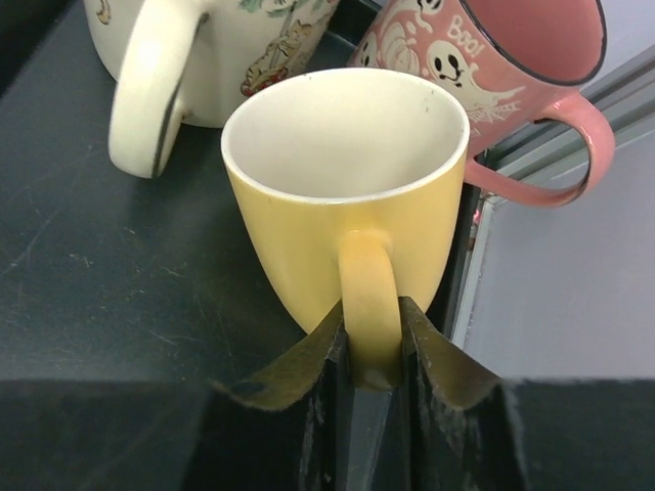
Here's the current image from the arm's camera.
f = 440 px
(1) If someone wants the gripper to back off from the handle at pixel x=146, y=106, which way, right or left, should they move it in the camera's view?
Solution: right
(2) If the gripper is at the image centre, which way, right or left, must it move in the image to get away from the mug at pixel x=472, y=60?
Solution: left
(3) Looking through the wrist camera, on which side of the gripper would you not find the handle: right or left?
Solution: right
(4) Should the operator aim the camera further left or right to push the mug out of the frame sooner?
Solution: left
